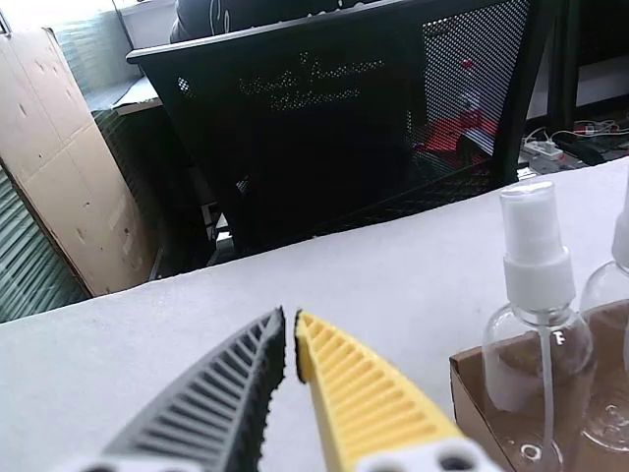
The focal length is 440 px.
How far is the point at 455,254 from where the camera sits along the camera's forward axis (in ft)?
1.24

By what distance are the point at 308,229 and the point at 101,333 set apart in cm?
32.6

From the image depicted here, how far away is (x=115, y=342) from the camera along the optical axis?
14.37 inches

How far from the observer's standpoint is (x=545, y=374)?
0.557ft

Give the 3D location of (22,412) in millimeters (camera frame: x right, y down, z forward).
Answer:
(-212, 126, 320)

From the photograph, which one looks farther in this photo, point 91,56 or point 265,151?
point 91,56

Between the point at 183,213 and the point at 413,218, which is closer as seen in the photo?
the point at 413,218

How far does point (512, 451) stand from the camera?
19.7 cm

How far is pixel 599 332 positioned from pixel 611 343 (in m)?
0.01

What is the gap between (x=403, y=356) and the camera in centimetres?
30.0

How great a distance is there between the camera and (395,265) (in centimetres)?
38.1

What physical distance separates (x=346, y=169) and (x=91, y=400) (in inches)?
15.58

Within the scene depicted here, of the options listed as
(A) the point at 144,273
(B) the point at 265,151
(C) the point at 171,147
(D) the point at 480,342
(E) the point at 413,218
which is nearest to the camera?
(D) the point at 480,342

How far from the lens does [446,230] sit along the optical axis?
40.9 cm

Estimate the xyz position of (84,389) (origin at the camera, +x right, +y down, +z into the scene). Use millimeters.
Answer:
(-170, 112, 328)

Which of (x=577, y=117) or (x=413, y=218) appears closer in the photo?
(x=413, y=218)

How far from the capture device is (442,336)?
30.7 centimetres

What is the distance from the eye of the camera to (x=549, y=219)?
15.0 centimetres

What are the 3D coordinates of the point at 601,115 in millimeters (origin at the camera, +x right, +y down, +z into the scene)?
(1176, -500, 1818)

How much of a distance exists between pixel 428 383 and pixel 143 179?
1187 mm

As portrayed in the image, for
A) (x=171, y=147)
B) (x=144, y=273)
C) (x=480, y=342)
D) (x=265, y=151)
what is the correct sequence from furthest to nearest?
1. (x=171, y=147)
2. (x=144, y=273)
3. (x=265, y=151)
4. (x=480, y=342)

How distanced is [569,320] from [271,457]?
0.587 feet

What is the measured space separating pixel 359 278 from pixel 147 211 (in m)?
1.02
